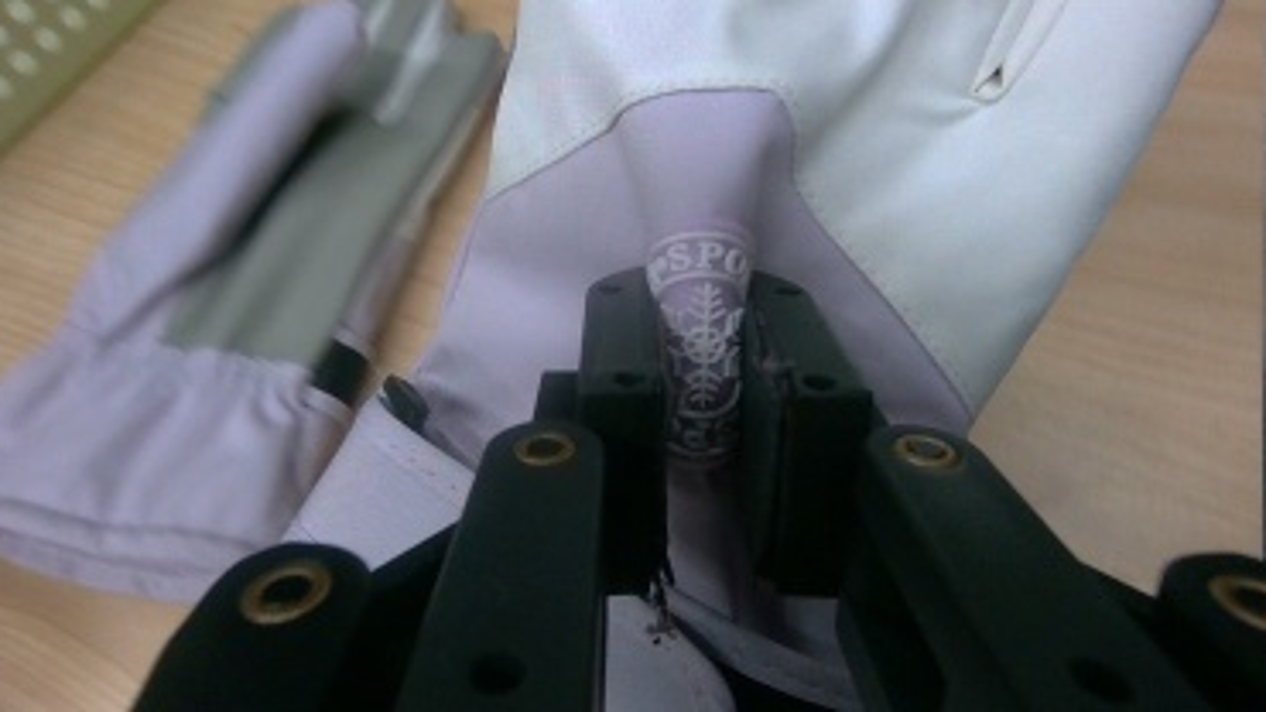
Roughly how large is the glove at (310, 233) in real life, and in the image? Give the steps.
Physical span ≈ 22.5 cm
Opposite edges: (43, 569), (470, 34)
Span in pixels = sqrt((470 - 43)^2 + (569 - 34)^2) = 685 px
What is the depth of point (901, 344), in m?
0.13
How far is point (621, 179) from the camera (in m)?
0.12
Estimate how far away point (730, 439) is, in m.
0.09
